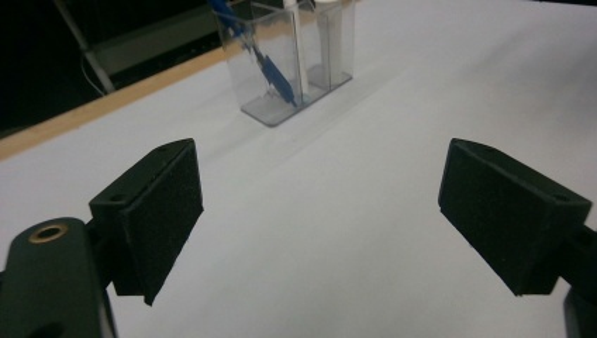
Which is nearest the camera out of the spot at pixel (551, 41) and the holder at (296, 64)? holder at (296, 64)
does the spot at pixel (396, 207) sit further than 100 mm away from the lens Yes.
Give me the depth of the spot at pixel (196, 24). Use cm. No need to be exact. 167
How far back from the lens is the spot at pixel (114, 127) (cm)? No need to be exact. 34
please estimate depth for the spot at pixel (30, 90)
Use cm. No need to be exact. 146
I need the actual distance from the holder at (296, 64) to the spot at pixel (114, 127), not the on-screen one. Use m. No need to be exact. 0.22
